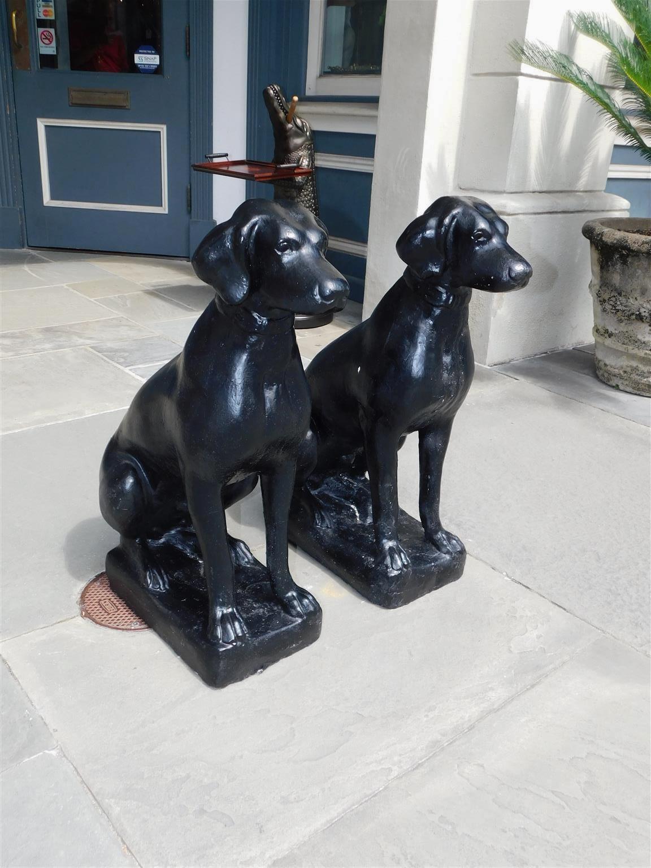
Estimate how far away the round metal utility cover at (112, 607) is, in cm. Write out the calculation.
Edges: (96, 575), (141, 630)
Actual span: about 19.7 cm
Span in the image = sqrt((141 - 96)^2 + (630 - 575)^2) = 71 px
Focal length: about 750 px
Distance from the camera = focal length * actual span / span in the image = 750 * 19.7 / 71 = 208.1 cm
